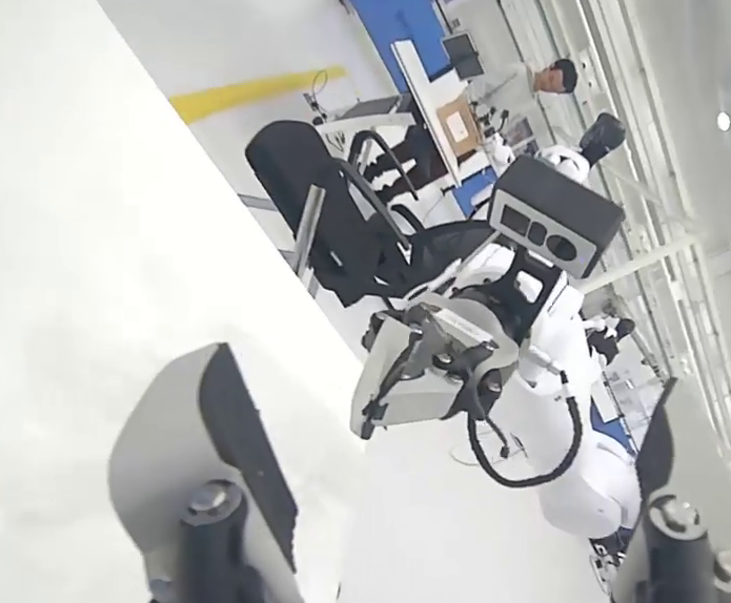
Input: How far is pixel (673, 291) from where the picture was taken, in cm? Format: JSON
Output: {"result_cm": 527}
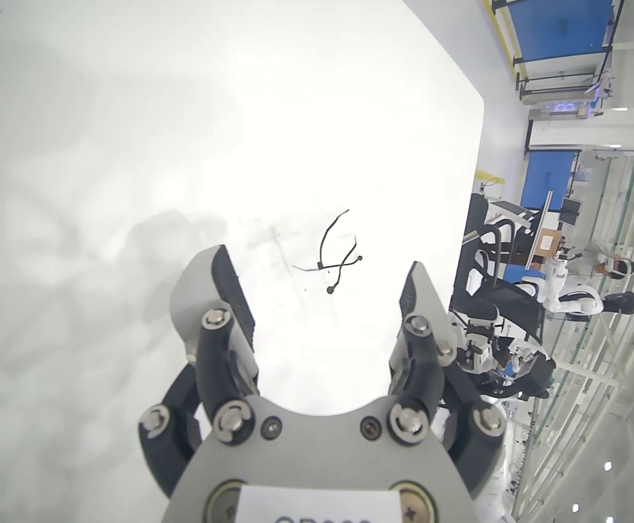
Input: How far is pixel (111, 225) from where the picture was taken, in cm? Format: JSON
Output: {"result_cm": 11}
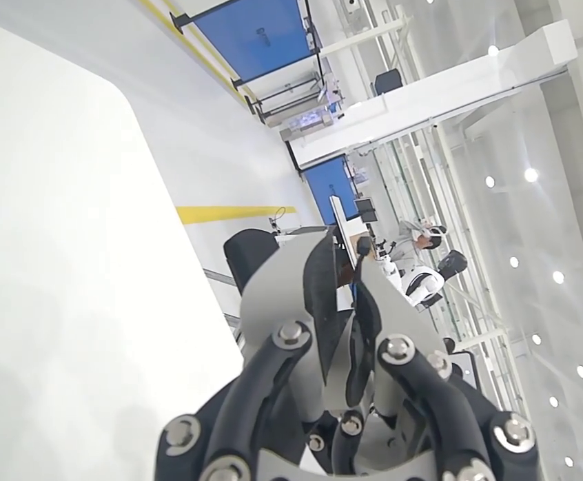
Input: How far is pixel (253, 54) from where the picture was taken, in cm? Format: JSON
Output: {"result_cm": 359}
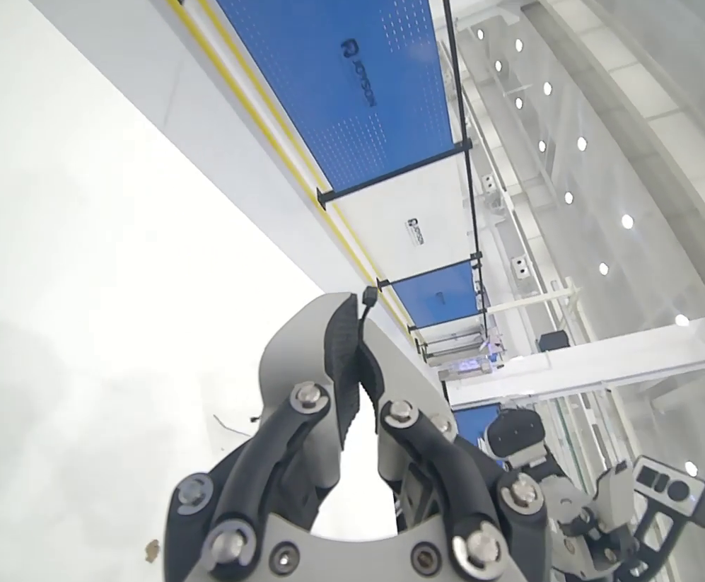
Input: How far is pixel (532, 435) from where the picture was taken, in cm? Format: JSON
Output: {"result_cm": 30}
